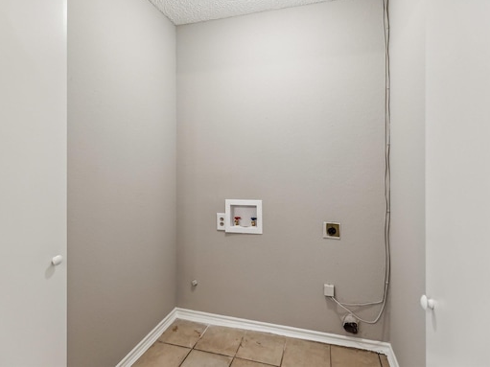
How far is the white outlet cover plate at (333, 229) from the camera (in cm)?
198.7
